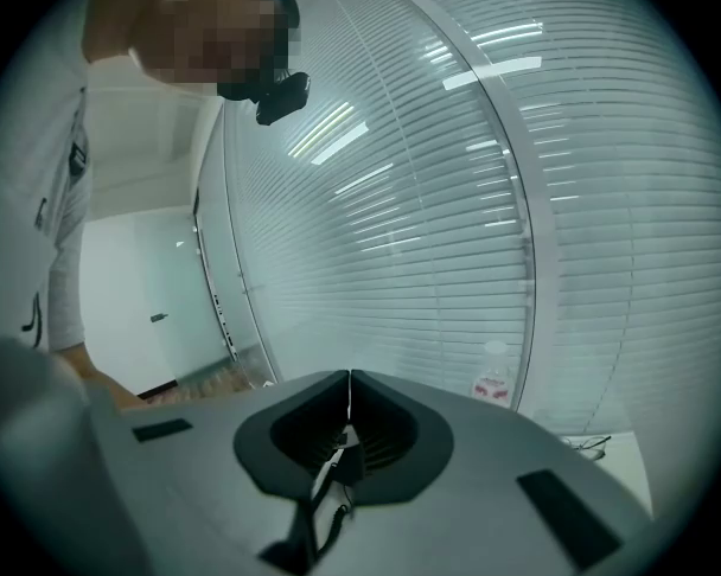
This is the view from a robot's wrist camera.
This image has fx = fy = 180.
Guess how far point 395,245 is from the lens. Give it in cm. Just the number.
32.7
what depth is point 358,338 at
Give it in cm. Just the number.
44.7
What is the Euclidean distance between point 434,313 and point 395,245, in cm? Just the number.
14.4
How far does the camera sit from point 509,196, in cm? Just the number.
19.4
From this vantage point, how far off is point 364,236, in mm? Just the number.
360
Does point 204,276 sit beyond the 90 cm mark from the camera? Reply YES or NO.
YES
